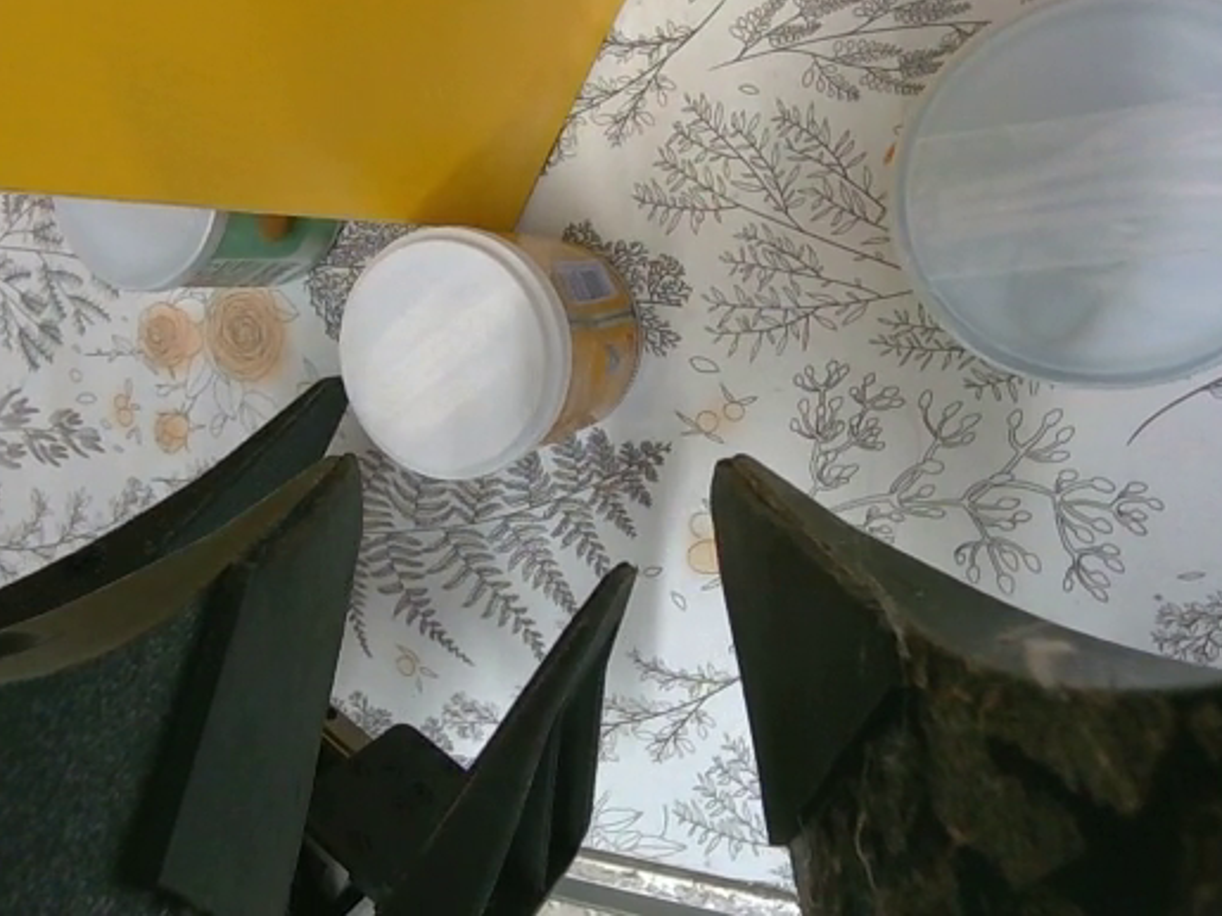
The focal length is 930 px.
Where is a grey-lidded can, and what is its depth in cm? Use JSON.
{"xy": [136, 245], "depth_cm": 28.7}
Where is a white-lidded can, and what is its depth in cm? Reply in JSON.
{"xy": [489, 345], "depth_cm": 23.4}
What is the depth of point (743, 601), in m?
0.132
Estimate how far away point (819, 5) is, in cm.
26.6
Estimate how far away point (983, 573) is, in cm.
26.2
